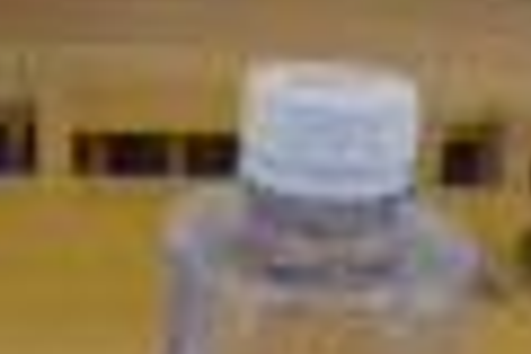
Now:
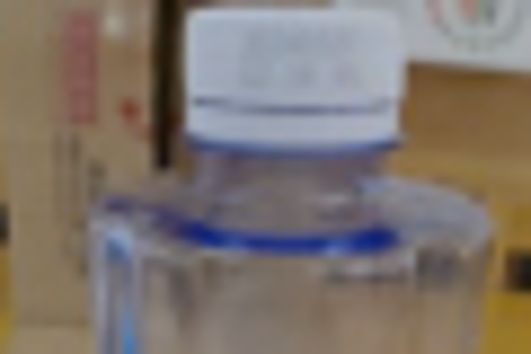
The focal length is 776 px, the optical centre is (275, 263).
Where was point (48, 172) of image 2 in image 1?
out of view
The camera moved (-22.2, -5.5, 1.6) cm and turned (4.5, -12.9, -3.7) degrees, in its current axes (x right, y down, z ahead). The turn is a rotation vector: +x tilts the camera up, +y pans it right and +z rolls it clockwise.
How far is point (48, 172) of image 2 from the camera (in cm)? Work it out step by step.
Match in image 1: out of view, so can't triangulate
Estimated depth ~ 50.2 cm
